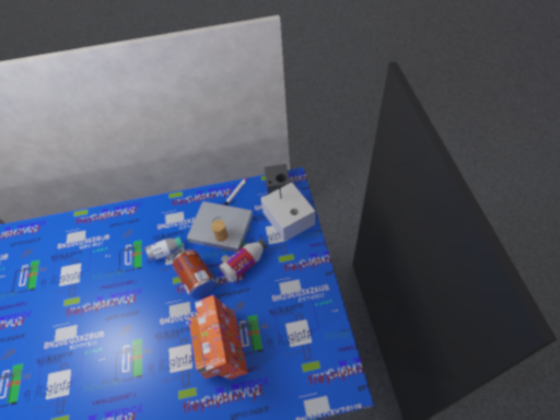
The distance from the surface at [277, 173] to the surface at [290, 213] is 175 millimetres.
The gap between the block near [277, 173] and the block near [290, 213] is 21 millimetres.
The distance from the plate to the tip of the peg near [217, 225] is 55 millimetres.
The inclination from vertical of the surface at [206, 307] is 76 degrees.
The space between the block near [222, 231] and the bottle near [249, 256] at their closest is 12 millimetres.
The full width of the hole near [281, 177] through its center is 34 millimetres.
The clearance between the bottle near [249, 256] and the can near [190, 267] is 28 millimetres.
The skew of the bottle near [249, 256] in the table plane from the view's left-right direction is 43 degrees.
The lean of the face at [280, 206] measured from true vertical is 90 degrees.
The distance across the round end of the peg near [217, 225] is 37 millimetres.
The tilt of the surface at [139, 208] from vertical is 90 degrees.
